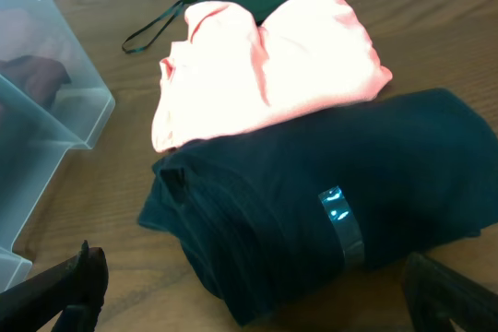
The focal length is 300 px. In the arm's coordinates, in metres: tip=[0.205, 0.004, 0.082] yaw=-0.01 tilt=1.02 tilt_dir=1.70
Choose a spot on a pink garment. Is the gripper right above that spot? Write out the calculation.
Pink garment: at (250, 77)
Spot straight below the gripper: (283, 306)
Offset right in the picture ≈ -0.017 m
Offset up in the picture ≈ 0.157 m
Picture right, in the arm's axes = (cos(yaw), sin(yaw)) = (cos(-0.01), sin(-0.01)) = (1.000, -0.010)
Picture up, in the arm's axes = (-sin(yaw), cos(yaw)) = (0.010, 1.000)
Move = offset right * picture right + offset up * picture up = -0.017 * (1.000, -0.010) + 0.157 * (0.010, 1.000) = (-0.015, 0.157) m
Target = tip + move = (0.205, 0.004) + (-0.015, 0.157) = (0.190, 0.161) m
Length of the move = sqrt((-0.015)^2 + 0.157^2) = 0.158 m
Lined up (within 0.02 m)? 0.158 >= 0.02, so no
